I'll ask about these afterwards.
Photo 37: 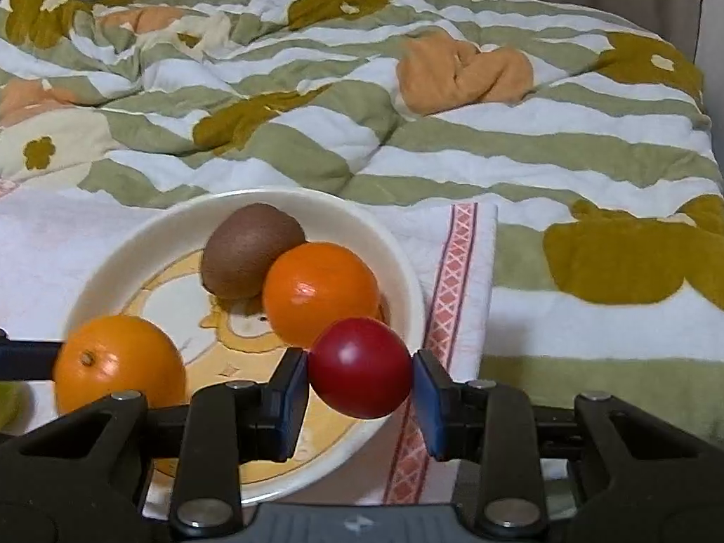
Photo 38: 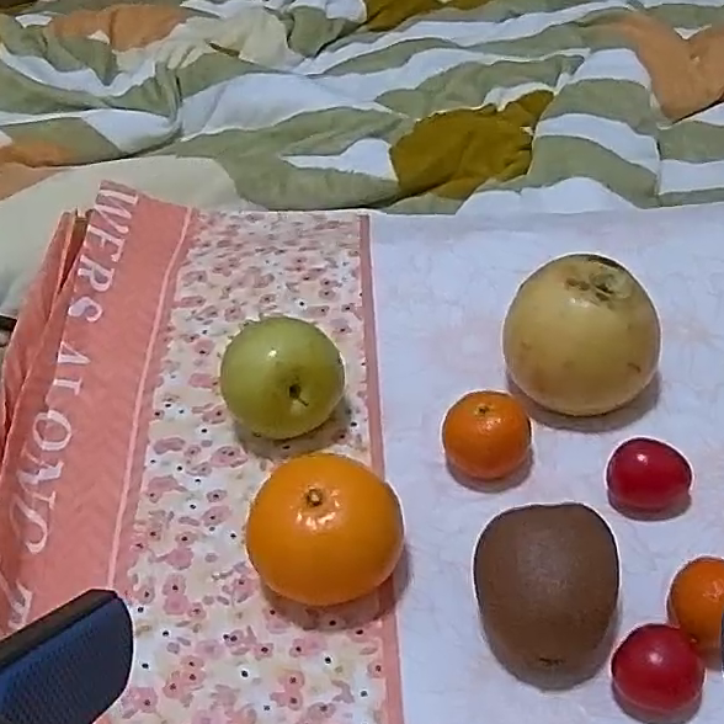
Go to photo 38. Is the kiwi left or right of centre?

right

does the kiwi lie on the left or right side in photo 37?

left

